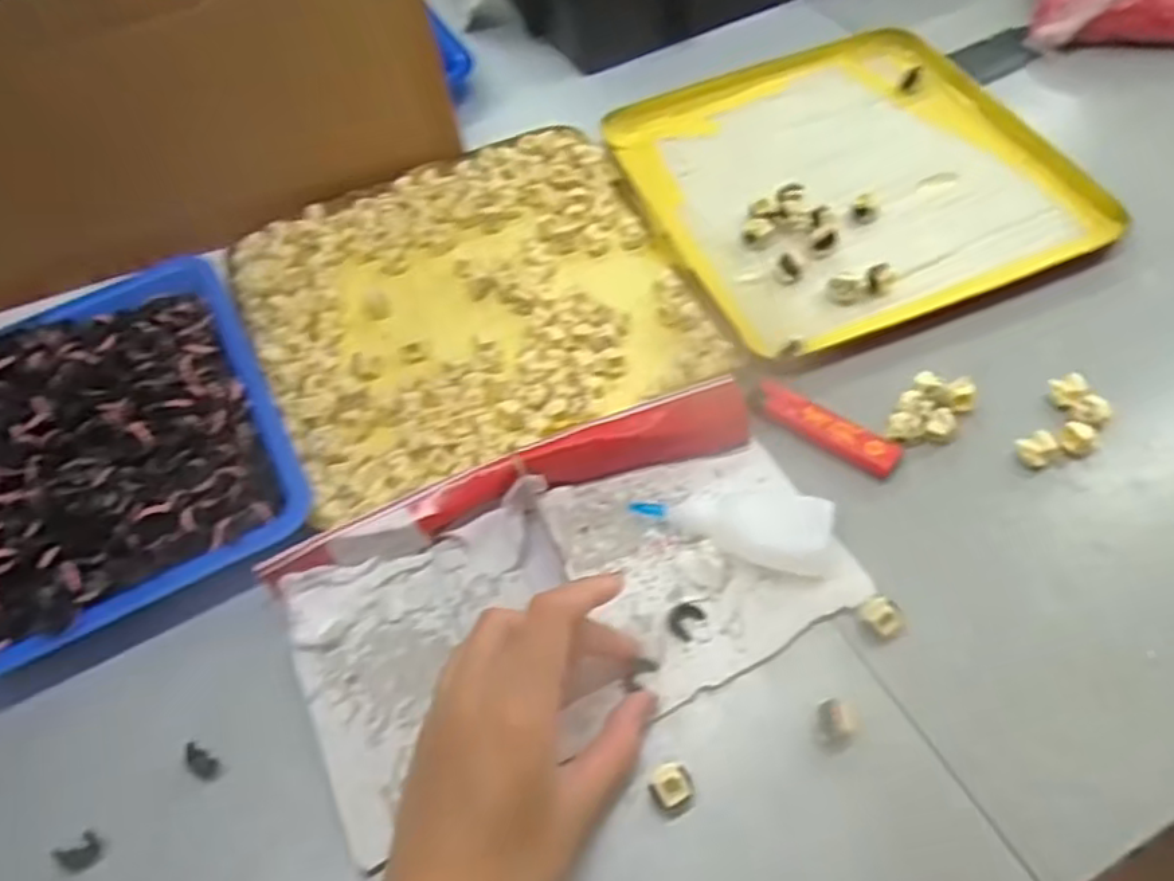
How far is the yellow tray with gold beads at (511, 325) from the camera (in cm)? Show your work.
Endpoints: (271, 387), (652, 237)
True size ≈ 23.5 cm
Size in pixels = sqrt((652 - 271)^2 + (387 - 237)^2) = 409 px
Focal length ≈ 840 px
Depth = focal length * true size / size in pixels = 840 * 23.5 / 409 = 48.3 cm
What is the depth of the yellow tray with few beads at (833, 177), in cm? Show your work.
Endpoints: (604, 120), (1127, 223)
True size ≈ 33.6 cm
Size in pixels = sqrt((1127 - 604)^2 + (223 - 120)^2) = 533 px
Depth = focal length * true size / size in pixels = 840 * 33.6 / 533 = 53.0 cm
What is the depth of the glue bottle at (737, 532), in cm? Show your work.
Endpoints: (630, 503), (835, 546)
True size ≈ 9.5 cm
Size in pixels = sqrt((835 - 630)^2 + (546 - 503)^2) = 209 px
Depth = focal length * true size / size in pixels = 840 * 9.5 / 209 = 38.2 cm
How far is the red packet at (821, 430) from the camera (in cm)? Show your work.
Endpoints: (756, 393), (898, 466)
True size ≈ 7.9 cm
Size in pixels = sqrt((898 - 756)^2 + (466 - 393)^2) = 160 px
Depth = focal length * true size / size in pixels = 840 * 7.9 / 160 = 41.5 cm
